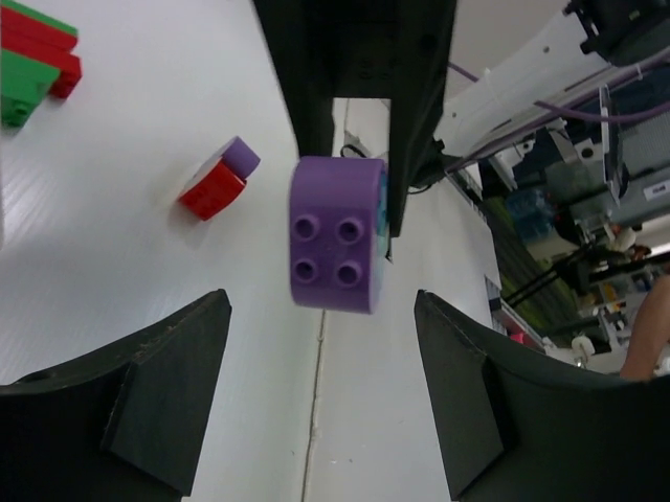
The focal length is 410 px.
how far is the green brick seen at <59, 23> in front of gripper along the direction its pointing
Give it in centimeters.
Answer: 26.5cm
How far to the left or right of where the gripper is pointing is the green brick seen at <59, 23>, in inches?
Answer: Left by 8.4in
